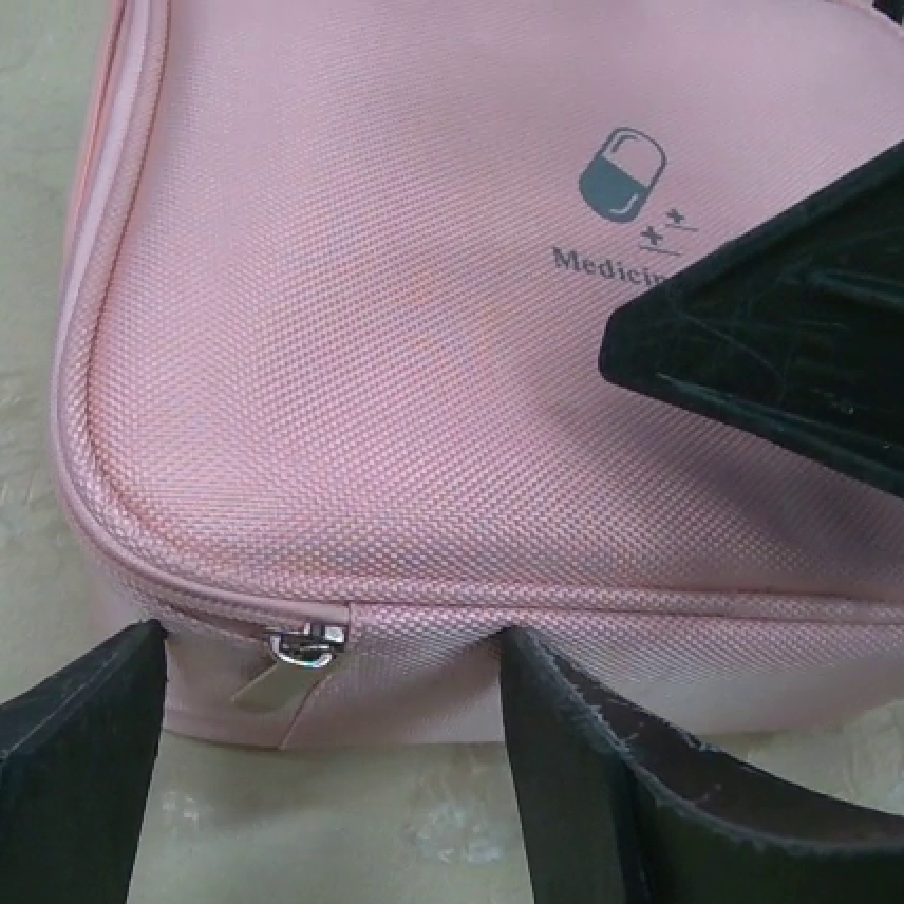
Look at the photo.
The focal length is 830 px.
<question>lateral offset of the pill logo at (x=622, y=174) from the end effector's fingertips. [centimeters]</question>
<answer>right by 7.0 cm</answer>
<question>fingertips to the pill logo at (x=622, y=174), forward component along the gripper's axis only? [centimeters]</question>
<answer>11.5 cm</answer>
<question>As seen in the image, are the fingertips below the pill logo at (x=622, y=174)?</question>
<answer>yes</answer>
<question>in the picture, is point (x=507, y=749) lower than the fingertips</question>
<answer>yes</answer>
